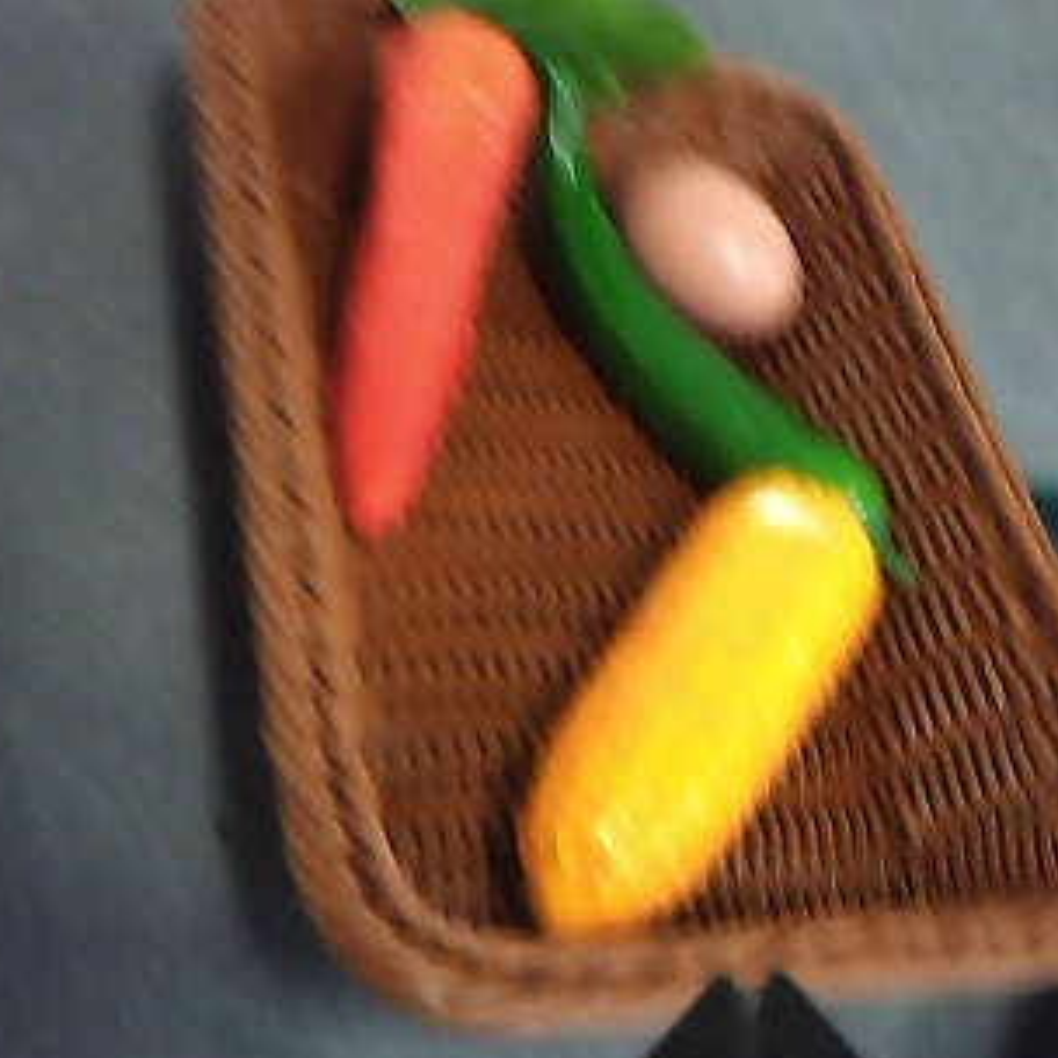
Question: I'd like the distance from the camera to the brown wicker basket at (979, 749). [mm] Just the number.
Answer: 385

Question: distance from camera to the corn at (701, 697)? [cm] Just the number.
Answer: 33.2

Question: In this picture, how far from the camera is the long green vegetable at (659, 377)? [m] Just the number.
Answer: 0.423

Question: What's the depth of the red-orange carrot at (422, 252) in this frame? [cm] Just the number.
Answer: 38.3

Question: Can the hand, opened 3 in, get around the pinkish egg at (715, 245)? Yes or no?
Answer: yes

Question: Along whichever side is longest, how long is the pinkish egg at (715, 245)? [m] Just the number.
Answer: 0.064

